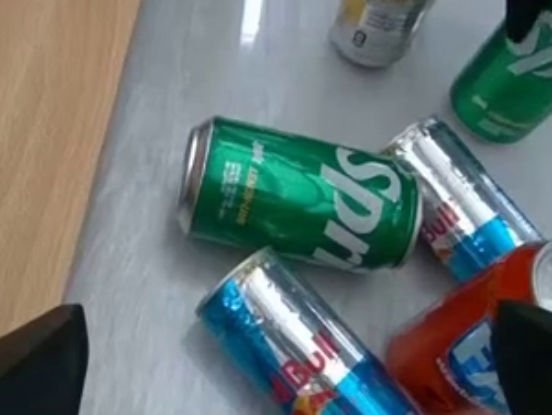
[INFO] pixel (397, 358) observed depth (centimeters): 31.6
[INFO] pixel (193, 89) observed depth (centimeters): 39.0
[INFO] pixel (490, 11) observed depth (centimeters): 51.8
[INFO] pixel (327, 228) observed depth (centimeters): 29.8
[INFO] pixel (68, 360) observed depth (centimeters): 9.0
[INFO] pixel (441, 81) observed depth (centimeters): 45.7
